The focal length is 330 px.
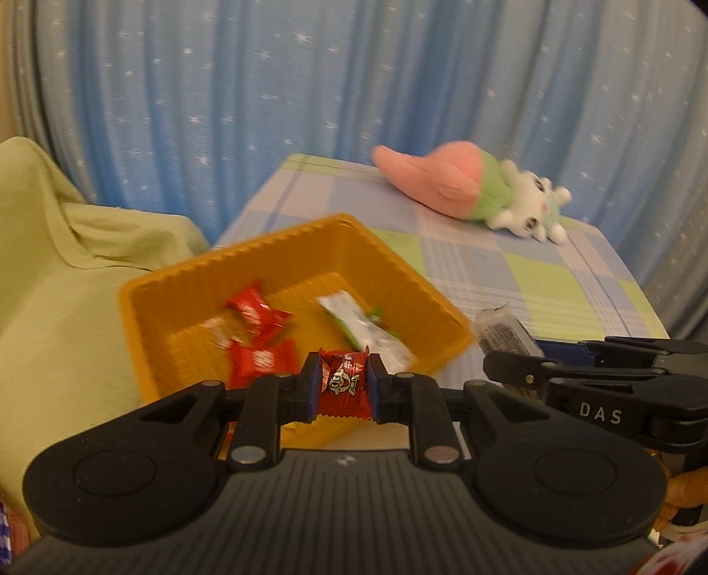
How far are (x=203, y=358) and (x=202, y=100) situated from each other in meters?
0.644

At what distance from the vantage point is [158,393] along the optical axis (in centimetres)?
19.7

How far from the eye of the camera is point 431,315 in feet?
1.025

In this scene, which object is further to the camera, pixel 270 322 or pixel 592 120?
pixel 592 120

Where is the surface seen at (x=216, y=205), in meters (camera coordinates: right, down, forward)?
(-0.358, -0.209, 0.849)

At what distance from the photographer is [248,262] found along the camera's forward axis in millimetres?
330

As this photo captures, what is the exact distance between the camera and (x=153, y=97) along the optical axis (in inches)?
27.02

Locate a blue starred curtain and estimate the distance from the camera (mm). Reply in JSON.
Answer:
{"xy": [309, 88], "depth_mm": 632}

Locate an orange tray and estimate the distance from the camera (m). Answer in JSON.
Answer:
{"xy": [394, 260], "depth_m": 0.340}

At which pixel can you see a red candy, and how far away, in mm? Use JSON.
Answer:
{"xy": [343, 385], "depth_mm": 147}

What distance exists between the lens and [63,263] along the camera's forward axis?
2.531 feet

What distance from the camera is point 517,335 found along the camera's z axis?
0.635ft

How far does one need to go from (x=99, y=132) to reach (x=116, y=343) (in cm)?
63.3

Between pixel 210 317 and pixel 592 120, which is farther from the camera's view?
pixel 592 120

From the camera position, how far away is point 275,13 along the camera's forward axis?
0.519m

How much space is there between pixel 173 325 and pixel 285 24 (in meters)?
0.635

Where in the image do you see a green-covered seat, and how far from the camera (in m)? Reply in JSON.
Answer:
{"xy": [66, 288], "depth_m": 0.723}

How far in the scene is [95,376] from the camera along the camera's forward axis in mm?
567

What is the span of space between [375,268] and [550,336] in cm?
25.7

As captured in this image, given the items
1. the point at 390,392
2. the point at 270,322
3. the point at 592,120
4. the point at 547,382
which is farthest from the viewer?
the point at 592,120

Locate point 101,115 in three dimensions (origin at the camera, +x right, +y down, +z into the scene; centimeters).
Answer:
(-71.4, -48.1, 67.4)
